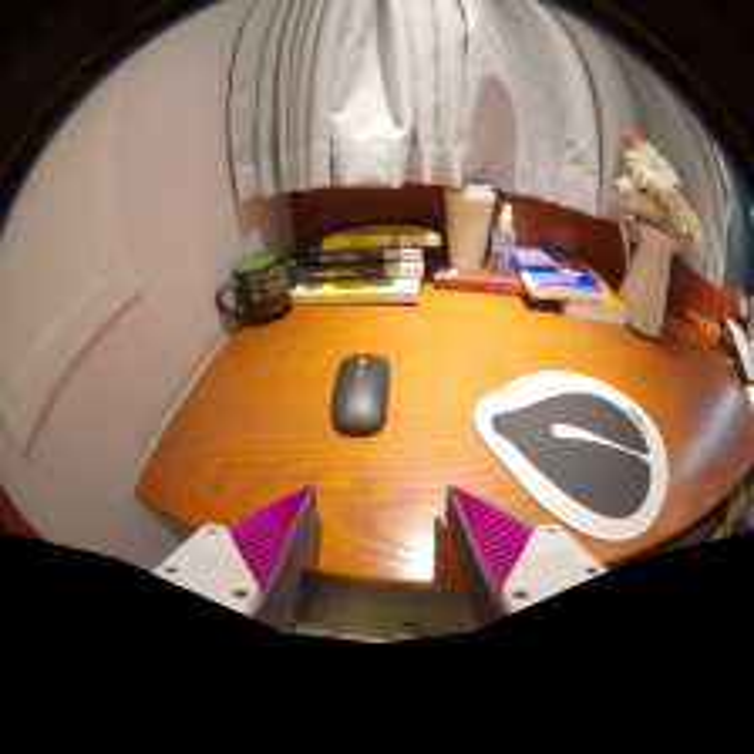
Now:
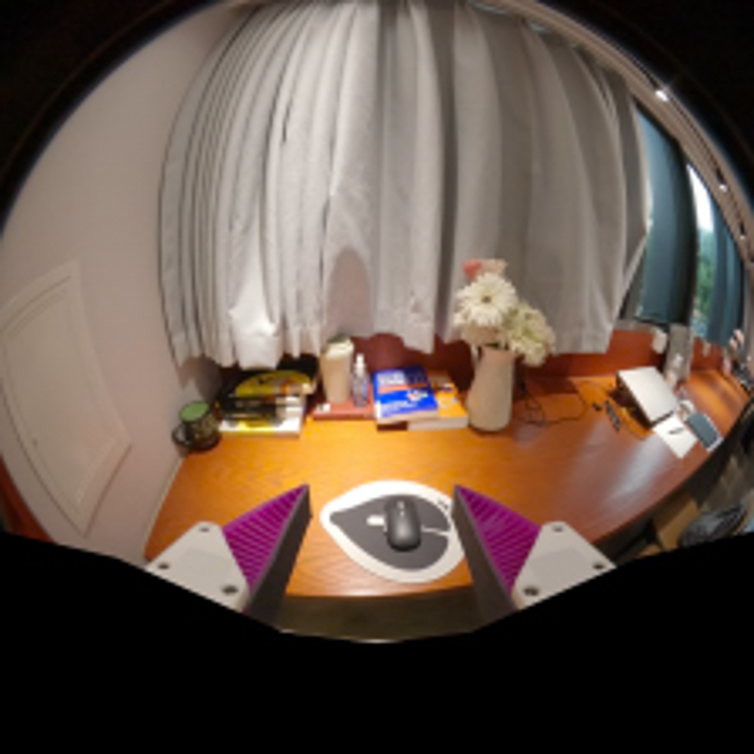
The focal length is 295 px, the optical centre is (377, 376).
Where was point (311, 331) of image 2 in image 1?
[451, 153]
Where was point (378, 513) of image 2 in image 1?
[563, 419]
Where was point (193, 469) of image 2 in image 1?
[243, 349]
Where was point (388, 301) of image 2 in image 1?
[530, 158]
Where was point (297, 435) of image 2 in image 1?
[415, 302]
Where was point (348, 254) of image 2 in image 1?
[494, 82]
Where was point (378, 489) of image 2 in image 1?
[554, 383]
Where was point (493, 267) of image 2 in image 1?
[648, 145]
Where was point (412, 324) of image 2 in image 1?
[572, 179]
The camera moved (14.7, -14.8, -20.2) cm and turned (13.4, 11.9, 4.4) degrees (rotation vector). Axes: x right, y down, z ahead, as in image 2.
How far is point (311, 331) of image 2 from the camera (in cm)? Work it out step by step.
Same point in image 1: (451, 153)
Lens distortion: too large to triangulate
Estimated depth ≈ 60.6 cm
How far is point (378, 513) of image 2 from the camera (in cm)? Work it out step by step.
Same point in image 1: (563, 419)
Lens distortion: too large to triangulate
Estimated depth ≈ 49.4 cm
